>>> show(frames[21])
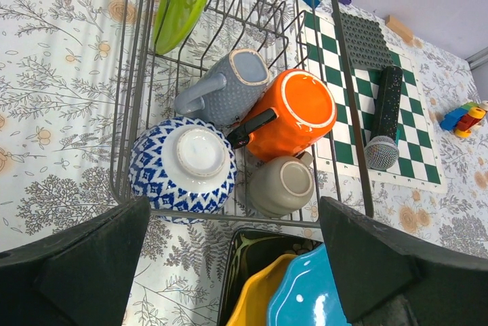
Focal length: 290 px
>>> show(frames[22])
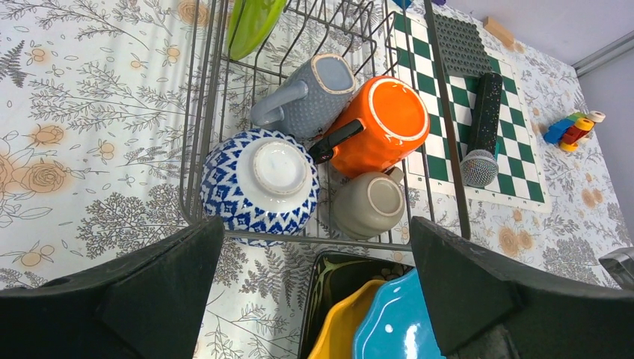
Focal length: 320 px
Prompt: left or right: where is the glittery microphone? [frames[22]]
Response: Right

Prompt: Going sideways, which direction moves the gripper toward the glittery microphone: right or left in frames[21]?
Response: Right

